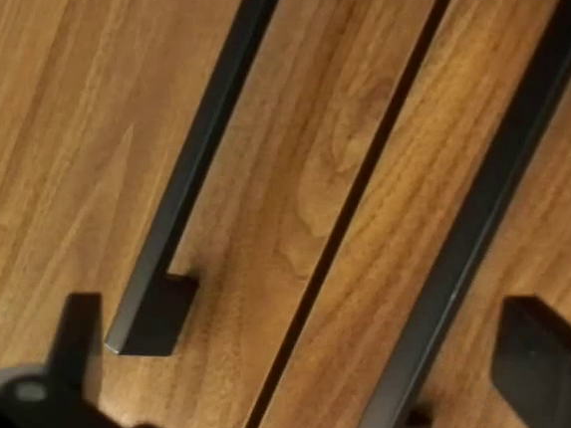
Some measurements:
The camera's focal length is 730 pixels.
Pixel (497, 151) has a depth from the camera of 8.6 in.
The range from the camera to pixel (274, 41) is 11.8 in.
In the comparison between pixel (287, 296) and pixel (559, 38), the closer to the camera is pixel (559, 38).
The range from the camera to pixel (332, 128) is 11.1 in.
